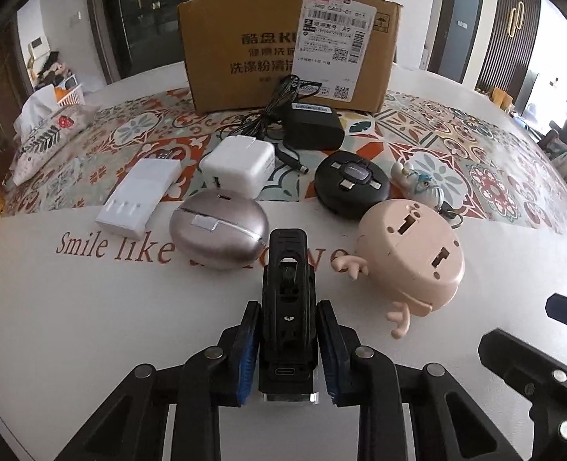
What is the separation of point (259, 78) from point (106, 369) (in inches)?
11.89

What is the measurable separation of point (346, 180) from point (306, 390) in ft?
0.407

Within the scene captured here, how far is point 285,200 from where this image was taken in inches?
6.89

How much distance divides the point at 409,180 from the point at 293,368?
158 mm

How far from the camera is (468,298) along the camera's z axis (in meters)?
0.125

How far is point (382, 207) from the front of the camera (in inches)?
4.95

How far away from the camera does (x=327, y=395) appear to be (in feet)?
0.326

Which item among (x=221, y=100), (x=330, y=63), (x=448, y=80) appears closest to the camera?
(x=330, y=63)

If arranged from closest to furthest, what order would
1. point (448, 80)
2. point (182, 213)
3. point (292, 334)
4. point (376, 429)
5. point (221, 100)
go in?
1. point (376, 429)
2. point (292, 334)
3. point (182, 213)
4. point (221, 100)
5. point (448, 80)

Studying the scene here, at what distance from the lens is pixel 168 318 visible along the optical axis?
0.124 metres

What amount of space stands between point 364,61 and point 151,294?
29.7cm

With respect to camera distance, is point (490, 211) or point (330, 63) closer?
point (490, 211)

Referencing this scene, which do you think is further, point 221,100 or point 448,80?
point 448,80

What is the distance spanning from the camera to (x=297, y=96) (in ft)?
0.780

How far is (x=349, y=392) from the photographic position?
59mm

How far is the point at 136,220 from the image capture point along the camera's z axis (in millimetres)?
149

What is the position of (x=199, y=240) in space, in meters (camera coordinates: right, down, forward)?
(-0.045, 0.005, 0.125)

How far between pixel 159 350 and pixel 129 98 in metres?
0.510

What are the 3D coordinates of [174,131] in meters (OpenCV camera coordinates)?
(-0.130, -0.119, 0.248)

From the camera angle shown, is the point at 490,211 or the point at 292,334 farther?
the point at 490,211

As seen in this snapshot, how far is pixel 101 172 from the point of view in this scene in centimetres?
21.6

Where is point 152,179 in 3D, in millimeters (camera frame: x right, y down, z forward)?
(-108, -44, 173)

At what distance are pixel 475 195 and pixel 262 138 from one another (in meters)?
0.221
